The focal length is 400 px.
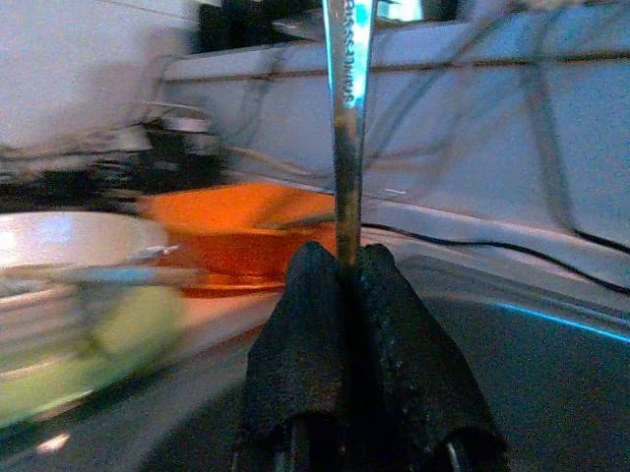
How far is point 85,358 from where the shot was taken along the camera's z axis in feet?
0.688

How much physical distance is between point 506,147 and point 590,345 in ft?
0.598

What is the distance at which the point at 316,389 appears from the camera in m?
0.056

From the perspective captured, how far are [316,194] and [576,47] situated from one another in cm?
24.8

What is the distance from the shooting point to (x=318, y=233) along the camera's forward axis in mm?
336

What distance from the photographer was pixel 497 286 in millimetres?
342

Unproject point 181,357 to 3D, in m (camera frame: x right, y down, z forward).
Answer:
(-0.079, 0.076, 0.239)

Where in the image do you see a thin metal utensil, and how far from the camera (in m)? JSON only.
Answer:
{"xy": [346, 98], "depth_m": 0.079}

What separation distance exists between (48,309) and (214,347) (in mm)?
96

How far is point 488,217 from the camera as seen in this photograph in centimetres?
40.1

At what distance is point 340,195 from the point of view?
0.277 feet

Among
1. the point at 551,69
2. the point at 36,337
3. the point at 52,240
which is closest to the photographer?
the point at 36,337

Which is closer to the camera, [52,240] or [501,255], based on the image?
[52,240]

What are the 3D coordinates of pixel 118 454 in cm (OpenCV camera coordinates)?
(-8.7, 10.0, 17.6)

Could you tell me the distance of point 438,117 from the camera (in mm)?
398

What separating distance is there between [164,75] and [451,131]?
1.829 feet

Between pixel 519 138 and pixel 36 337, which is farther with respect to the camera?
pixel 519 138

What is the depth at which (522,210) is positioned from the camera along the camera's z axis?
14.81 inches
